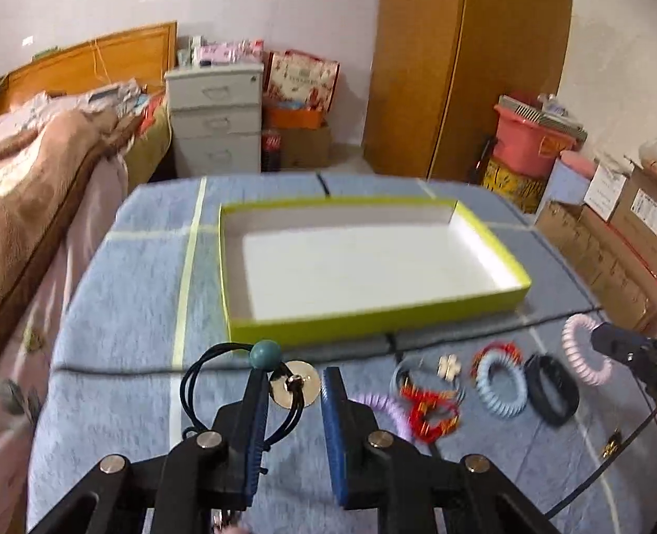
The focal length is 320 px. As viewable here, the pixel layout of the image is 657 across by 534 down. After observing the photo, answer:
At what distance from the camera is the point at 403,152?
1.33 m

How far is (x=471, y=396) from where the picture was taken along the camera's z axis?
205mm

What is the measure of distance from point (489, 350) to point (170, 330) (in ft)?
0.82

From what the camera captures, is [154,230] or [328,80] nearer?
[154,230]

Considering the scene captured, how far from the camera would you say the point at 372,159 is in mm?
1733

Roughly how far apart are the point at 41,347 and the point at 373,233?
485mm

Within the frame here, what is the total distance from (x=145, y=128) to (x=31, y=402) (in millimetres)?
1033

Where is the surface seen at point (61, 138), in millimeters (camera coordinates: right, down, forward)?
(-652, -349, 551)

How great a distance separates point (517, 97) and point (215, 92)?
114.3 cm

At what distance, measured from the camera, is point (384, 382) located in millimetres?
208

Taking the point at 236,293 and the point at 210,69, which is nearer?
the point at 236,293

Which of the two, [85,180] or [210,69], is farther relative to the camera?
[210,69]

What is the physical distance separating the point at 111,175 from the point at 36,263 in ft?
1.11

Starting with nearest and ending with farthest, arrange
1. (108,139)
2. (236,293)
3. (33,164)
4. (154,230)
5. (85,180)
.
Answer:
(236,293) → (154,230) → (85,180) → (33,164) → (108,139)

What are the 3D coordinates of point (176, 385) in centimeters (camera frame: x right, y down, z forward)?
(-9.7, 7.5, 17.9)

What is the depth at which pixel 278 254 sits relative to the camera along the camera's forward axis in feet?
0.97

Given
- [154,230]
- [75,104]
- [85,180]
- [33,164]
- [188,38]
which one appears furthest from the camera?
[188,38]

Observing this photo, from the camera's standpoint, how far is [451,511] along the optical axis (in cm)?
5.6

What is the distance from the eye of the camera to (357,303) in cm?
25.9

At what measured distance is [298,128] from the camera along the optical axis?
150.8 cm

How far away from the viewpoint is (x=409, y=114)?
1.22 meters

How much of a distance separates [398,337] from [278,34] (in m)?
1.71

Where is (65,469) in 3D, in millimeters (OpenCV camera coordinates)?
(-154, 118, 113)
